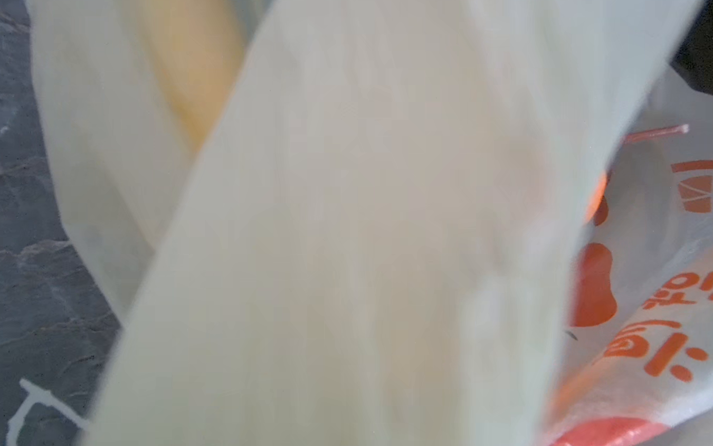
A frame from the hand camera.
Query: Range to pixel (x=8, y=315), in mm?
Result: approx. 89 mm
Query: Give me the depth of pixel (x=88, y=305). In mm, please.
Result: approx. 97 mm
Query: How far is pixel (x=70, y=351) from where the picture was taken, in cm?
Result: approx. 9.4 cm
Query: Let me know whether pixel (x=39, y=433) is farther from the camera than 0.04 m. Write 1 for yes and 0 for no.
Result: 1
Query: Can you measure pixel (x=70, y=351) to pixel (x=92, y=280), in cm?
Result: approx. 1.9 cm
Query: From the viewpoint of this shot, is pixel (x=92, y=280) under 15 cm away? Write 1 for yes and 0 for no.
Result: 1
